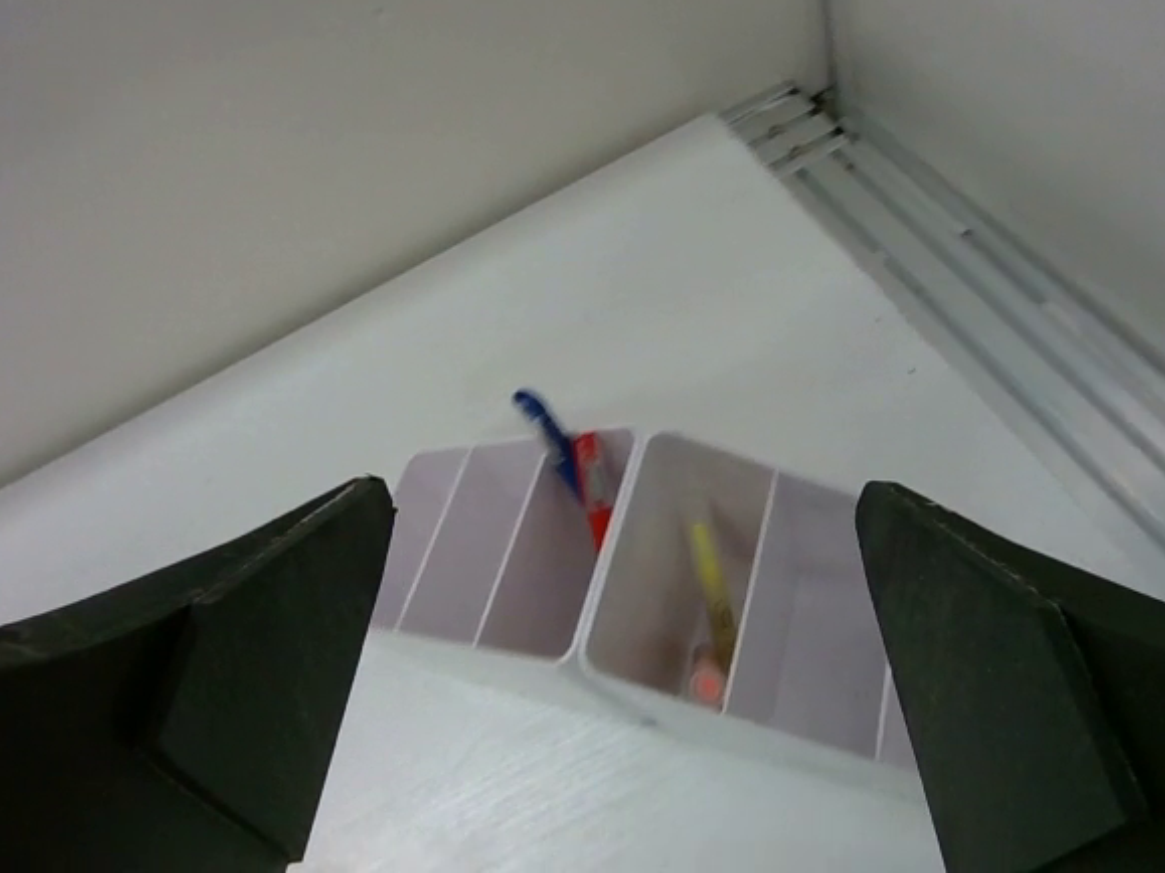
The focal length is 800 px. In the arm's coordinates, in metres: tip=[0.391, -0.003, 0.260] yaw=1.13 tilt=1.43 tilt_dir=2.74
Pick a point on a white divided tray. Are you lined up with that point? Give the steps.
White divided tray: at (622, 580)
Where the gripper would land if lowered straight down: (735, 674)
Error right in the picture ≈ -0.037 m
Error up in the picture ≈ 0.033 m
Picture right, in the arm's axes = (cos(yaw), sin(yaw)) = (cos(1.13), sin(1.13)) = (0.427, 0.904)
Picture up, in the arm's axes = (-sin(yaw), cos(yaw)) = (-0.904, 0.427)
Move = error right · picture right + error up · picture up = -0.037 · (0.427, 0.904) + 0.033 · (-0.904, 0.427) = (-0.046, -0.019) m
Target = tip + move = (0.391, -0.003) + (-0.046, -0.019) = (0.345, -0.022) m
Distance to move = √((-0.046)² + (-0.019)²) = 0.050 m
Lined up (within 0.02 m)? 0.050 ≥ 0.02, so no
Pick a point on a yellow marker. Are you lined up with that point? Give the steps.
Yellow marker: at (711, 602)
Where the gripper would land if lowered straight down: (735, 674)
Error right in the picture ≈ -0.016 m
Error up in the picture ≈ 0.044 m
Picture right, in the arm's axes = (cos(yaw), sin(yaw)) = (cos(1.13), sin(1.13)) = (0.427, 0.904)
Picture up, in the arm's axes = (-sin(yaw), cos(yaw)) = (-0.904, 0.427)
Move = error right · picture right + error up · picture up = -0.016 · (0.427, 0.904) + 0.044 · (-0.904, 0.427) = (-0.047, 0.004) m
Target = tip + move = (0.391, -0.003) + (-0.047, 0.004) = (0.344, 0.001) m
Distance to move = √((-0.047)² + 0.004²) = 0.047 m
Lined up (within 0.02 m)? 0.047 ≥ 0.02, so no
